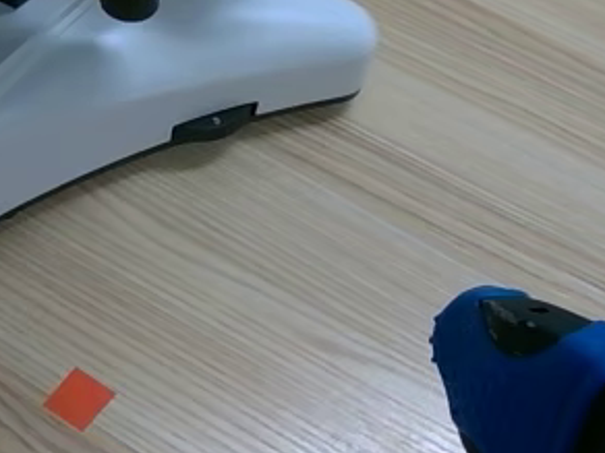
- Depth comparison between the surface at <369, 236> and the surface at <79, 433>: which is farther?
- The surface at <369, 236>
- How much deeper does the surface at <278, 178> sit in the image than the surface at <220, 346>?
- ~2.3 in
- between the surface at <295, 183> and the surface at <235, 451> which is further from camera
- The surface at <295, 183>
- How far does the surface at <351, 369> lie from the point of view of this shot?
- ~12.8 in
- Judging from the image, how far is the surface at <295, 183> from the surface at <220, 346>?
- ~3.7 in
